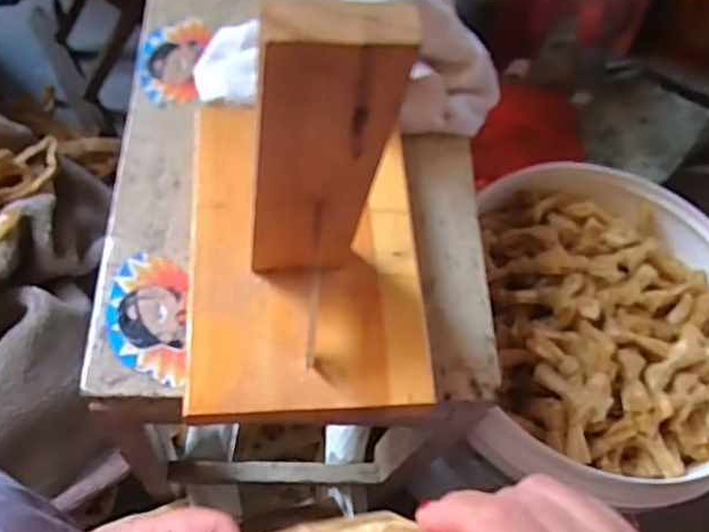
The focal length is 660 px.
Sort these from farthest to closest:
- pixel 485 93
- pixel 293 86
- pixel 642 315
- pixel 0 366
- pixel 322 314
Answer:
pixel 0 366 → pixel 642 315 → pixel 485 93 → pixel 322 314 → pixel 293 86

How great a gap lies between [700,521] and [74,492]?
2.389 ft

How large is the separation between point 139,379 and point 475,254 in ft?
0.77

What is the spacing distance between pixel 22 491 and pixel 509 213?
0.48 meters

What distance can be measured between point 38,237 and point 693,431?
0.66 m

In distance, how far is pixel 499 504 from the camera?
0.778 feet

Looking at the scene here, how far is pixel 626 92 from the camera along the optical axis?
884 mm

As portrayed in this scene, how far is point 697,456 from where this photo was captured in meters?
0.55

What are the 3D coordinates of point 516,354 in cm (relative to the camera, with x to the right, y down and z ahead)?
(13.1, 7.2, 54.9)

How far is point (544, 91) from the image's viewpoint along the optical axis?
0.97 m

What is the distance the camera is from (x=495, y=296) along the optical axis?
0.58 meters

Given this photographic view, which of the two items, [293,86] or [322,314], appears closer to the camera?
[293,86]

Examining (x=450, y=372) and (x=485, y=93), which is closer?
(x=450, y=372)

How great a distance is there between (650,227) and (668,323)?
3.99 inches

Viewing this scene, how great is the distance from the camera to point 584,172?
2.061ft

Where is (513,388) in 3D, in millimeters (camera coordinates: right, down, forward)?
(131, 101, 558)

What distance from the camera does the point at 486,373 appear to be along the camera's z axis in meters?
0.42

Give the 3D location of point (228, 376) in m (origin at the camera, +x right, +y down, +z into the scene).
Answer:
(-0.069, 0.061, 0.363)

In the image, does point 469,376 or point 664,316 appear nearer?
point 469,376

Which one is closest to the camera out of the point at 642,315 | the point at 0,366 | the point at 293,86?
the point at 293,86

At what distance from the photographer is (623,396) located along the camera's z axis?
54.9 cm

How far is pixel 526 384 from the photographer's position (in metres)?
0.56

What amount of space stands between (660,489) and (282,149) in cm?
40.5
